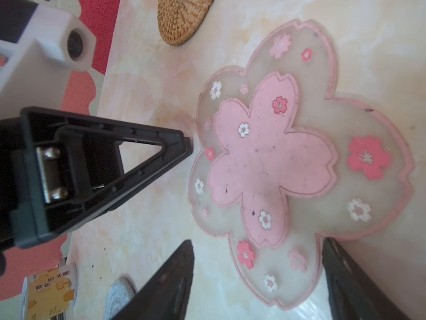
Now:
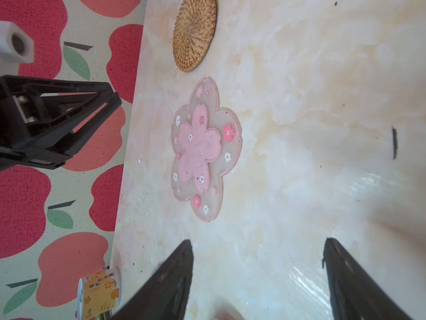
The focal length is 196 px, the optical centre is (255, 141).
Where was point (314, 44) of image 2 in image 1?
[368, 27]
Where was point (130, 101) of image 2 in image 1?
[102, 73]
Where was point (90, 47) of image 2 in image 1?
out of view
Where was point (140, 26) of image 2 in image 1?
out of view
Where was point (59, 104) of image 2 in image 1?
moved
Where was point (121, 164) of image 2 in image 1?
hidden
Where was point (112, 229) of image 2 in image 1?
hidden
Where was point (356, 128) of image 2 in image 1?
out of view
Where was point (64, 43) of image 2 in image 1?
out of view
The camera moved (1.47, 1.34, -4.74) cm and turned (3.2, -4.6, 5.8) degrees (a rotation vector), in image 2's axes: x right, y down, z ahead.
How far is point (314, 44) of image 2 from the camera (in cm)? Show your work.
Same point in image 1: (368, 27)
Lens distortion: small, but non-square pixels can throw off triangulation
Depth ≈ 13.9 cm
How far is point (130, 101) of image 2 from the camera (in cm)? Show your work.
Same point in image 1: (102, 73)
Lens distortion: small, but non-square pixels can throw off triangulation
Depth ≈ 50.7 cm
